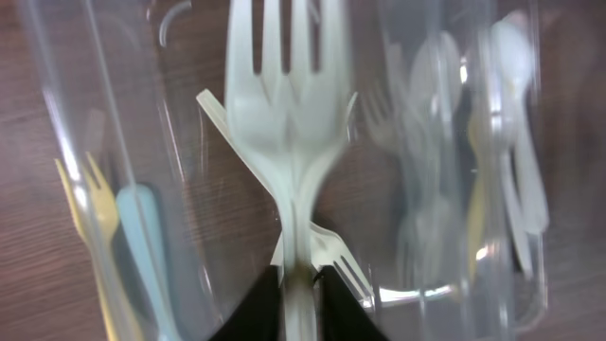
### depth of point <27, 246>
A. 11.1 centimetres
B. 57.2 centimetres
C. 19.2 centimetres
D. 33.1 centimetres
C

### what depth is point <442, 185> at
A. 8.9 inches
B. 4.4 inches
A

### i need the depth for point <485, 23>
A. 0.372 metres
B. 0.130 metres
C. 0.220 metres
C

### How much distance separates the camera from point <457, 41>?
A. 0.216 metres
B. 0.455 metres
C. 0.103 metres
A

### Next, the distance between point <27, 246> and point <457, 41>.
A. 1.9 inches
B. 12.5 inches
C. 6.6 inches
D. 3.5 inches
B

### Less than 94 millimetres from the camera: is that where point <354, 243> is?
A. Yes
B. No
B

